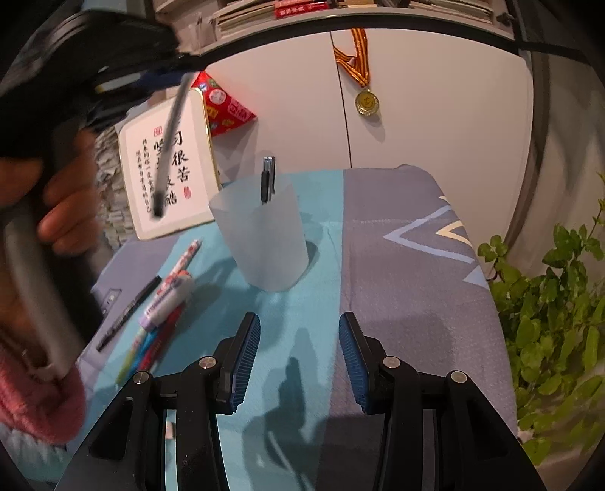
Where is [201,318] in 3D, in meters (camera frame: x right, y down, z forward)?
(-0.102, 0.063, 0.218)

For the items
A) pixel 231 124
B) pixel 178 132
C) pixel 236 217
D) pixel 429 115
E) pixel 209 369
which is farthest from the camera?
pixel 231 124

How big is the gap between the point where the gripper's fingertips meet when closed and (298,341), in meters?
0.06

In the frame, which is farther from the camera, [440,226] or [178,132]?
[178,132]

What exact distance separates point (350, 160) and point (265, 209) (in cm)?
48.5

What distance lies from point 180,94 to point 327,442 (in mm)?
268

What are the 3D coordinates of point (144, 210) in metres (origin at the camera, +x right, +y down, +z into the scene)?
(-0.282, -0.084, 0.346)

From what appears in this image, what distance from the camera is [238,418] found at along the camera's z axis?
0.14m

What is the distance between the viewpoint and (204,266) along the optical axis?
10.99 inches

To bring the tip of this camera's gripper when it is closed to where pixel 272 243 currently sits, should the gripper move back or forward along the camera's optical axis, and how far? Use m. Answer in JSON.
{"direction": "forward", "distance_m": 0.060}

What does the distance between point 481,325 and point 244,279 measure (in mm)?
243

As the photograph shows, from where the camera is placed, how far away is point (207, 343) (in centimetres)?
19.4

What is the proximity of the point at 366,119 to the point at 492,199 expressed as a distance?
1.445 feet

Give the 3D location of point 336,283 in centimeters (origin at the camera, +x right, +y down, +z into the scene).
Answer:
(3.5, 2.5, 22.2)

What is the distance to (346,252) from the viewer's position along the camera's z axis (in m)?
0.25

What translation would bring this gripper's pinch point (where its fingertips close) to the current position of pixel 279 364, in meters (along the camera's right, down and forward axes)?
(-0.018, 0.049, 0.041)

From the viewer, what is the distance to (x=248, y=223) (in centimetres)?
17.3

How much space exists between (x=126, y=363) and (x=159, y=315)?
70mm

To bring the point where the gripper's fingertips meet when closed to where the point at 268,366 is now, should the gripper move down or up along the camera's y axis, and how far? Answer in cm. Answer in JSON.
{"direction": "down", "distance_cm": 5.1}

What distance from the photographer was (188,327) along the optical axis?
212mm

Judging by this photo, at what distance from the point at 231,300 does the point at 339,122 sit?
497 millimetres

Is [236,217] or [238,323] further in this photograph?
[238,323]

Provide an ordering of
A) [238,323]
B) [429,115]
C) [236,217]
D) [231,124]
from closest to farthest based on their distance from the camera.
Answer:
1. [236,217]
2. [238,323]
3. [429,115]
4. [231,124]

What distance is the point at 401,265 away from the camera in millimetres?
220

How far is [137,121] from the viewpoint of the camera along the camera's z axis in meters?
0.29

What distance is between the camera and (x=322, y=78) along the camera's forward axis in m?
0.43

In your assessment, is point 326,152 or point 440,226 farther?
point 326,152
